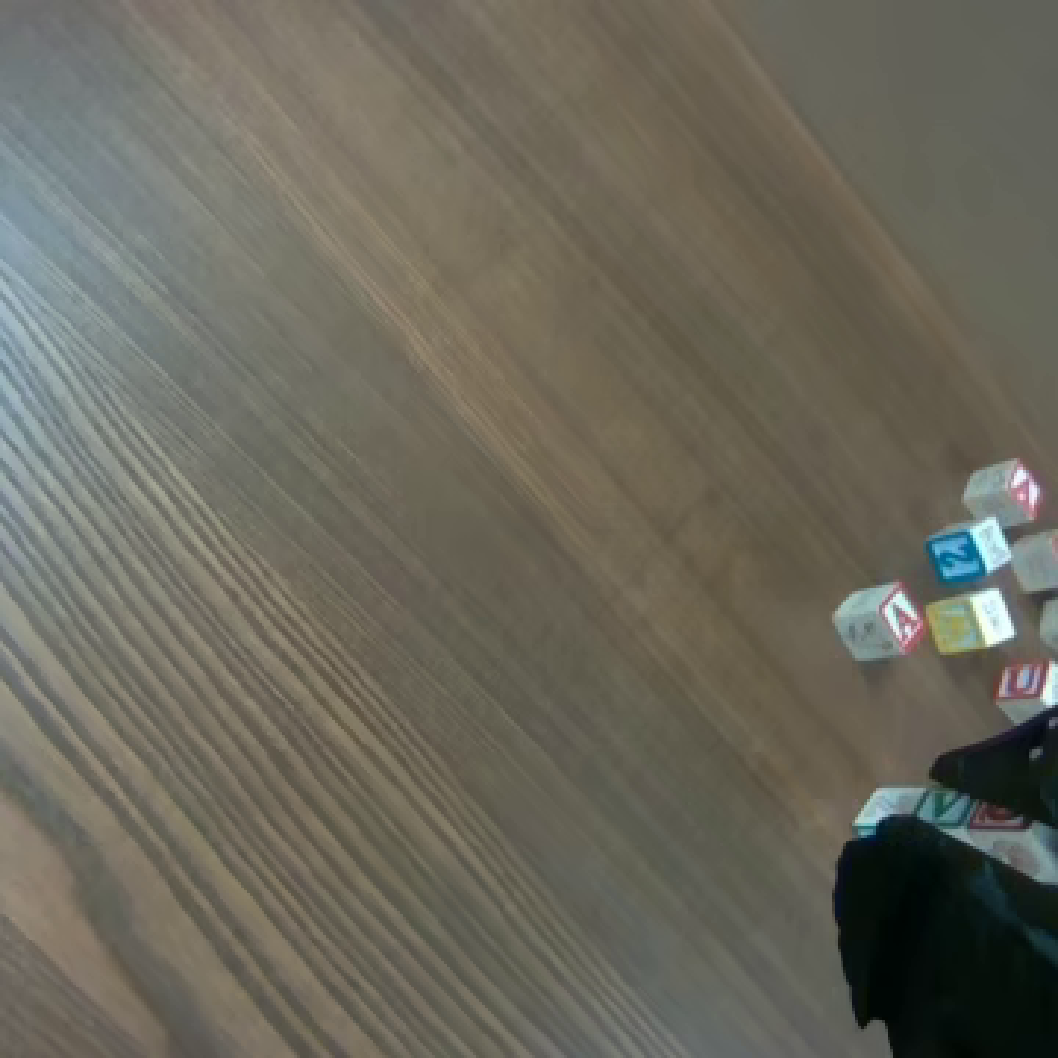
Q: Edge to edge, how wide is the Z-marked cube seen at (880, 618)? Reply in plain English.
A: Around 0.040m across.
